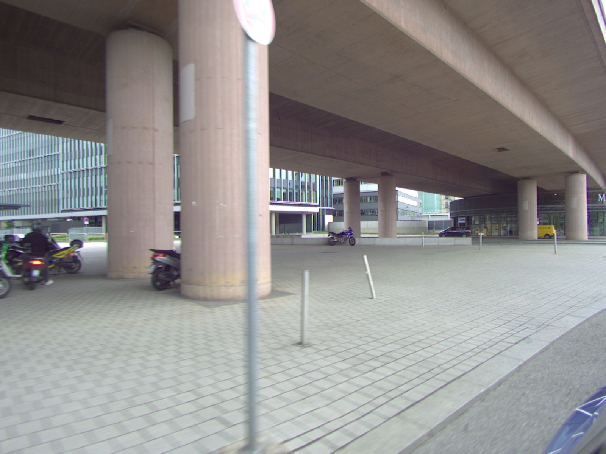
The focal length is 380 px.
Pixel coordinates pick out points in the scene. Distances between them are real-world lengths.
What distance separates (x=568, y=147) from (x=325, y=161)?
2095cm

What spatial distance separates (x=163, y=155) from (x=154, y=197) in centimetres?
134

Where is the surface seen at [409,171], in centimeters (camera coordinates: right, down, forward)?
(1237, -627, 4449)

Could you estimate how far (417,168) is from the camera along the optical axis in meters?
45.9

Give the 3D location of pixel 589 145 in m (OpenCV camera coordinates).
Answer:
(31.90, -8.81, 43.45)

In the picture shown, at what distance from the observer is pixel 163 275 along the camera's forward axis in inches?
333

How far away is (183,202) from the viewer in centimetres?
784

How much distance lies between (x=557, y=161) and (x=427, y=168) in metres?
13.3

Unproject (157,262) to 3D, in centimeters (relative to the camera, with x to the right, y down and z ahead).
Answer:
(-334, 79, 851)

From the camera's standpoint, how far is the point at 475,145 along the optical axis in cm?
3061

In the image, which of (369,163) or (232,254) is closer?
(232,254)

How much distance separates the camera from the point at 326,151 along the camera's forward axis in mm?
33168

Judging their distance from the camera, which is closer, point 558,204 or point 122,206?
point 122,206

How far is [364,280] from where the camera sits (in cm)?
1001

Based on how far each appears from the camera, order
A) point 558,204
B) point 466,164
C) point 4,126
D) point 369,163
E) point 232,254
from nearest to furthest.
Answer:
1. point 232,254
2. point 4,126
3. point 369,163
4. point 466,164
5. point 558,204

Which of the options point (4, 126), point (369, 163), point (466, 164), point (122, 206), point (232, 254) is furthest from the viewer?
point (466, 164)

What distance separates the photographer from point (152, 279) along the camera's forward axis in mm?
8471

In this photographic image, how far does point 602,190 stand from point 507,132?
61.3m

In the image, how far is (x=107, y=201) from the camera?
1096 cm

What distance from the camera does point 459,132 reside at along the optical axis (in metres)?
26.4

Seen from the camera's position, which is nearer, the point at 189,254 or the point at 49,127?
the point at 189,254

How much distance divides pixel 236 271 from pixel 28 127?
22.0 metres

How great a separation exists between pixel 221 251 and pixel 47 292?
4.50 meters
